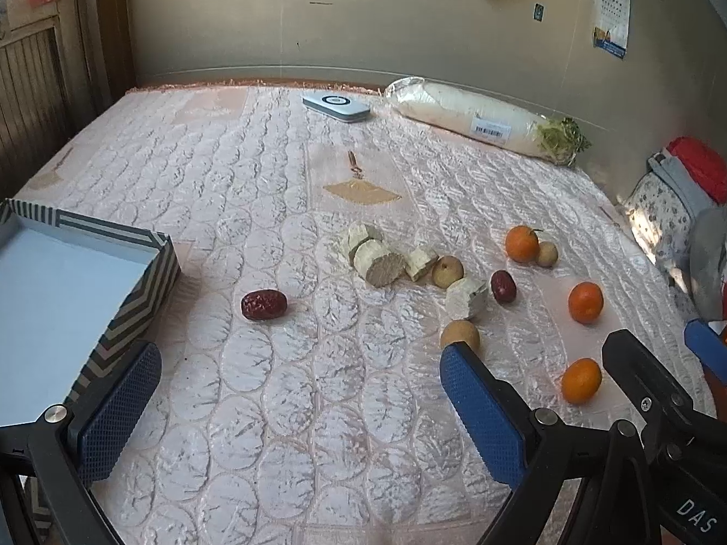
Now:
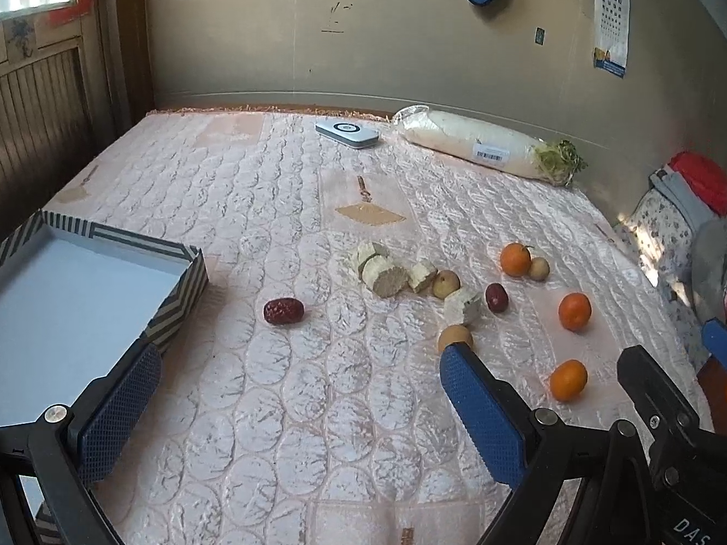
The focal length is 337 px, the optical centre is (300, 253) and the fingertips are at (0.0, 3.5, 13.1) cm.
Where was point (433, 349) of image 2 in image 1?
[435, 347]
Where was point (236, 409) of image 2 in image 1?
[211, 421]
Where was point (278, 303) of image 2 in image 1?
[257, 296]
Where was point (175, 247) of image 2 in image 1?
[143, 234]
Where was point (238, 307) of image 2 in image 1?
[213, 301]
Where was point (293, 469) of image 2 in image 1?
[276, 490]
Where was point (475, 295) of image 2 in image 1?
[481, 285]
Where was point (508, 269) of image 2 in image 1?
[514, 254]
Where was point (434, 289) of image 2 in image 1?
[434, 277]
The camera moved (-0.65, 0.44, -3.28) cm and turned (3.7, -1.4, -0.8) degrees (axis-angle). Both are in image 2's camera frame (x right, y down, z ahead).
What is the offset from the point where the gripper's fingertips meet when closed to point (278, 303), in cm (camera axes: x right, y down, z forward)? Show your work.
Match in image 1: (257, 296)
Lens distortion: small
Without the rotation = (257, 296) rotated by (-3.7, 1.4, 0.8) degrees = (264, 318)
Disparity in y = 318 - 303 = 15 px
Pixels from centre = 318 - 253 = 65 px
Depth = (focal length * move down - pixels from centre * move ahead) / disparity = (337 * 0.44 - 65 * (-3.28)) / 15 = (148.28 - (-213.2)) / 15 = 361.48 / 15 = 24.1 cm
Right of the camera = (x - centre x) * depth / focal length = (278 - 300) * 24.1 / 337 = -1.6 cm
Down from the camera = (y - centre y) * depth / focal length = (303 - 253) * 24.1 / 337 = 3.6 cm
Offset = (right, down, depth) - fingertips = (-1.6, 3.6, 24.1) - (0.0, 3.5, 13.1) = (-1.6, 0.1, 11.0) cm
Between the fingers? no
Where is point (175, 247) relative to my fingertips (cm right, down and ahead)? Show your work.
Match in image 1: (143, 234)
Lens distortion: too large to triangulate
Estimated depth: about 25.5 cm
Right of the camera: about -9.9 cm
Down from the camera: about -0.5 cm
Offset = (right, down, depth) - fingertips = (-9.9, -0.5, 25.5) - (0.0, 3.5, 13.1) = (-9.9, -4.0, 12.4) cm
Between the fingers? no
